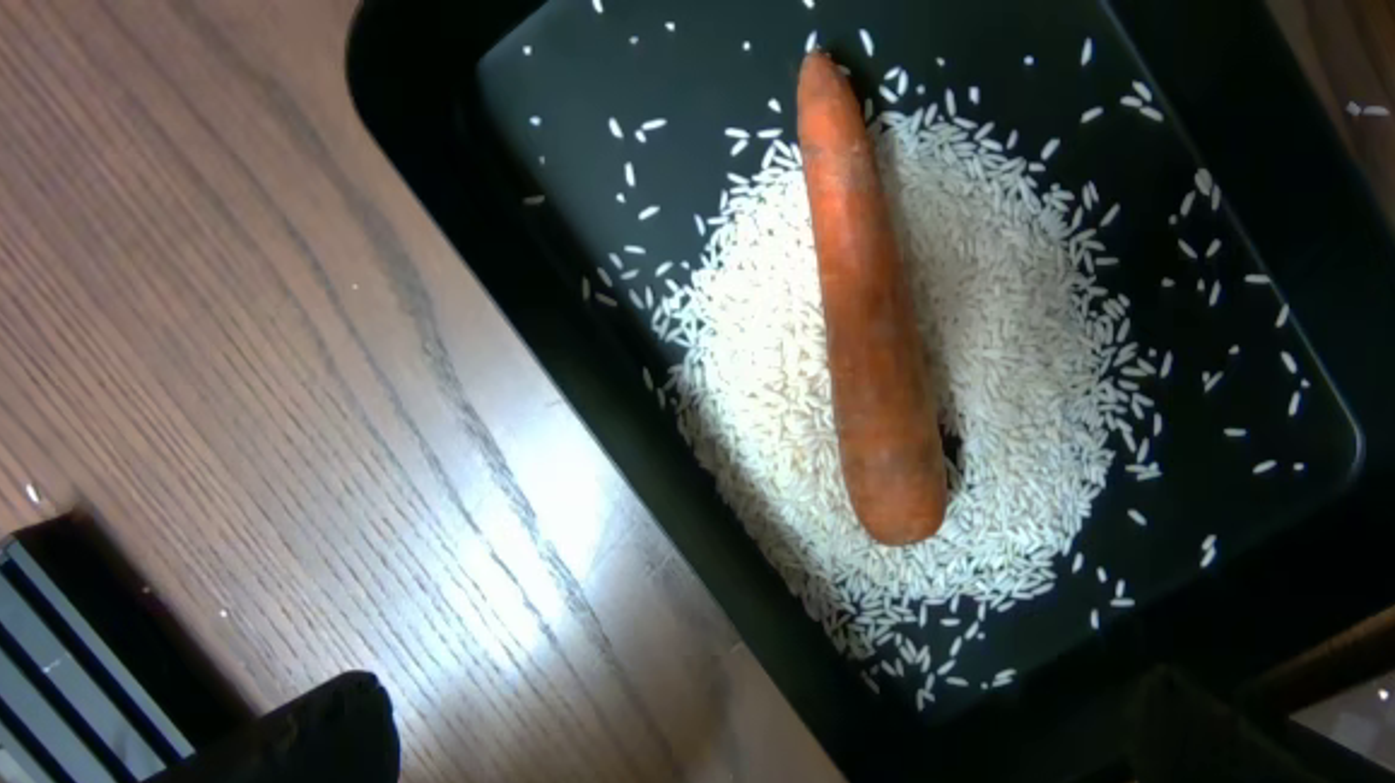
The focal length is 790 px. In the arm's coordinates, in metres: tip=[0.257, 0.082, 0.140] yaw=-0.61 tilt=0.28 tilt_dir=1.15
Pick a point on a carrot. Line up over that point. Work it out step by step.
Carrot: at (885, 410)
Spot straight below the gripper: (778, 457)
Offset right in the picture ≈ 0.029 m
Offset up in the picture ≈ 0.019 m
Picture right, in the arm's axes = (cos(yaw), sin(yaw)) = (cos(-0.61), sin(-0.61)) = (0.820, -0.573)
Picture up, in the arm's axes = (-sin(yaw), cos(yaw)) = (0.573, 0.820)
Move = offset right × picture right + offset up × picture up = 0.029 × (0.820, -0.573) + 0.019 × (0.573, 0.820) = (0.035, -0.001) m
New position = tip + move = (0.257, 0.082) + (0.035, -0.001) = (0.292, 0.081) m
Length of the move = √(0.035² + (-0.001)²) = 0.035 m
Lined up to begin with (within 0.02 m)? 0.035 ≥ 0.02, so no
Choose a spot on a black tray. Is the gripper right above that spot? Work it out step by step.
Black tray: at (1372, 521)
Spot straight below the gripper: (778, 457)
Offset right in the picture ≈ 0.169 m
Offset up in the picture ≈ -0.012 m
Picture right, in the arm's axes = (cos(yaw), sin(yaw)) = (cos(-0.61), sin(-0.61)) = (0.820, -0.573)
Picture up, in the arm's axes = (-sin(yaw), cos(yaw)) = (0.573, 0.820)
Move = offset right × picture right + offset up × picture up = 0.169 × (0.820, -0.573) + (-0.012) × (0.573, 0.820) = (0.132, -0.107) m
New position = tip + move = (0.257, 0.082) + (0.132, -0.107) = (0.389, -0.025) m
Length of the move = √(0.132² + (-0.107)²) = 0.170 m
Lined up (within 0.02 m)? 0.170 ≥ 0.02, so no
